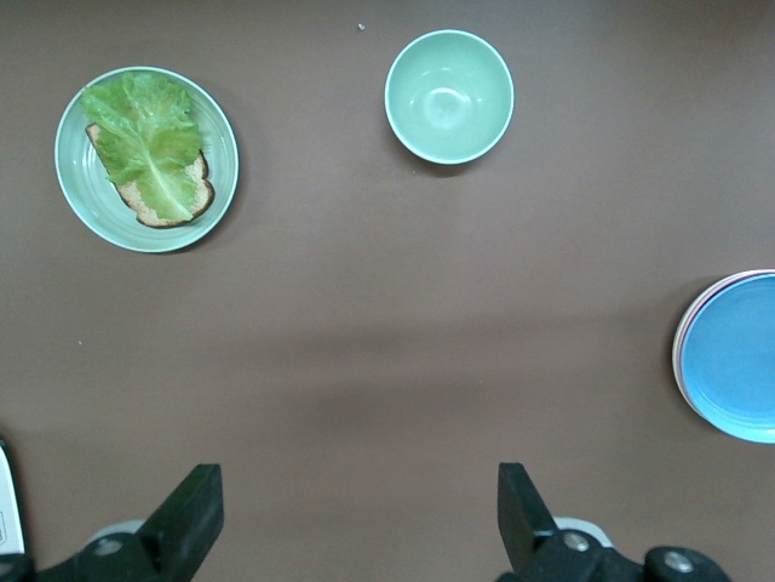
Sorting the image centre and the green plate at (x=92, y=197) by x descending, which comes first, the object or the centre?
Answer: the centre
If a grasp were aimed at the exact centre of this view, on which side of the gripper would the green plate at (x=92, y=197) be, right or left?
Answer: left
